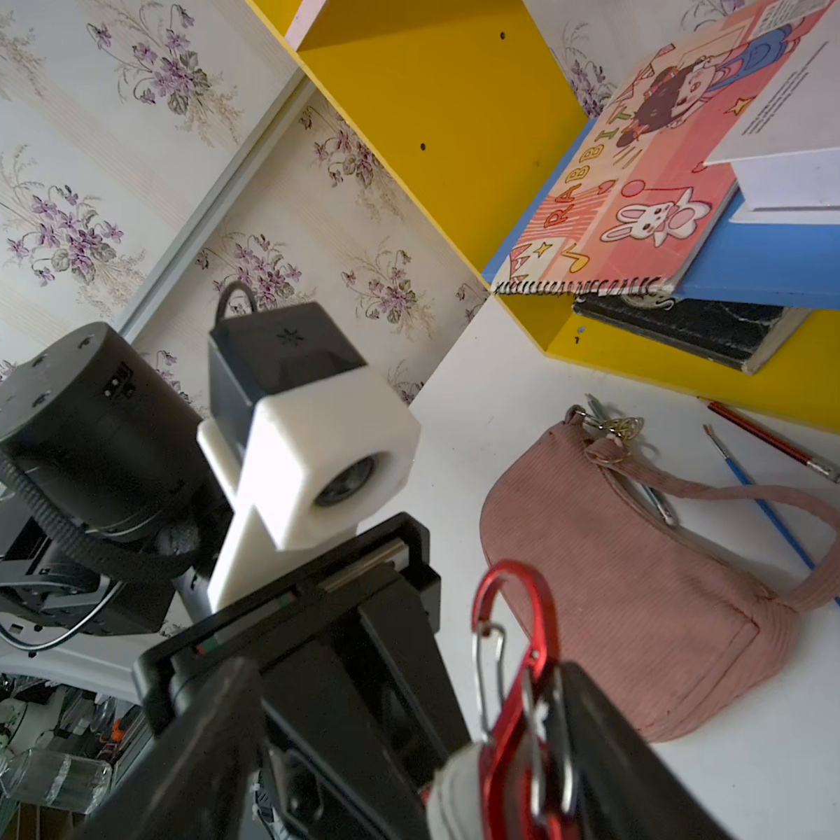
I want to know how far the black book located at (733, 334) is from the camera. A rough figure will do. Say it as you would aloud. Answer: Three hundred eighty-seven millimetres
From the wrist camera, does the black book located at (733, 334) show up left or right of the gripper? Answer: Right
What is the projected distance from the fingertips to the pencil located at (724, 453) along the approach direction? A rough figure will do. Say it as you would aloud. Answer: Two hundred sixty-one millimetres
How far does the arm still need to advance before the fingertips are even with the bag located at (677, 631)? A rough figure will do. Say it as you would aloud. Answer: One hundred sixty-eight millimetres
What direction, left or right, puts the gripper in line with the pencil located at (724, 453)? Answer: Right
